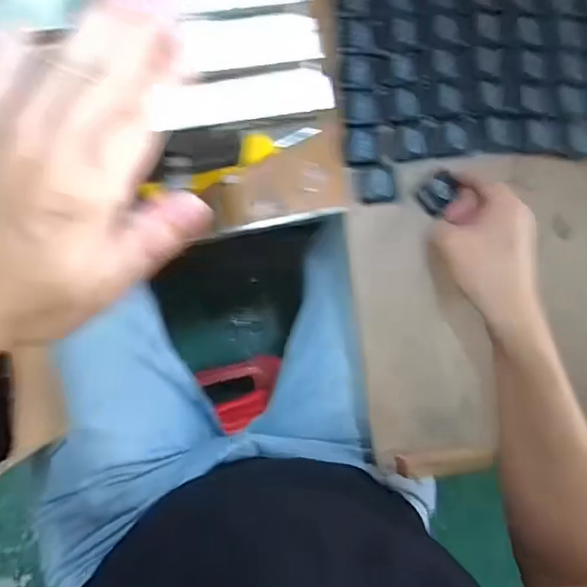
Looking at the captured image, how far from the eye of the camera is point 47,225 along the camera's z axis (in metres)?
0.224

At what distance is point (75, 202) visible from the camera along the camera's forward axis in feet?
0.748

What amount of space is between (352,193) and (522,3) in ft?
0.911

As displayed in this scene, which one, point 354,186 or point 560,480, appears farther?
point 354,186

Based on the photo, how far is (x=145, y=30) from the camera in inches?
9.48

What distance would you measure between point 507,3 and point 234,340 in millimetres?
927

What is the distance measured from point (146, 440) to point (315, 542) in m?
0.271

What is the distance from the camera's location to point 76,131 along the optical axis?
226 millimetres

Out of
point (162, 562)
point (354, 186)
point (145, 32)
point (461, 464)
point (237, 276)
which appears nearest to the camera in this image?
point (145, 32)

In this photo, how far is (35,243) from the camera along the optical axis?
0.732 feet

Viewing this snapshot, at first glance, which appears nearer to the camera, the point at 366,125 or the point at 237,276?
the point at 366,125

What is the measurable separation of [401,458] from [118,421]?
281 millimetres

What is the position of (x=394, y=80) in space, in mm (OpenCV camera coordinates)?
(102, -217, 520)

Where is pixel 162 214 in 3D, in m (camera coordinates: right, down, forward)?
(-0.063, -0.038, 0.245)

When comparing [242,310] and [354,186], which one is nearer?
[354,186]

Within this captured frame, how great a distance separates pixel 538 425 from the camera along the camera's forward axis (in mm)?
411

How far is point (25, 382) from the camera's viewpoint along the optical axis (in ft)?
1.187

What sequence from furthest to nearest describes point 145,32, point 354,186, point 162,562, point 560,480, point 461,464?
point 354,186, point 461,464, point 560,480, point 162,562, point 145,32

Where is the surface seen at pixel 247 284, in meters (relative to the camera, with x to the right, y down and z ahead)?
(-0.112, -0.022, 1.252)

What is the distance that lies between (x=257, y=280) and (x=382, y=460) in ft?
2.623

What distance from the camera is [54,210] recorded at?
22.5 centimetres

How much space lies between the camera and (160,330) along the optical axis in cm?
58.4

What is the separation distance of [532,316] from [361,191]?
199mm
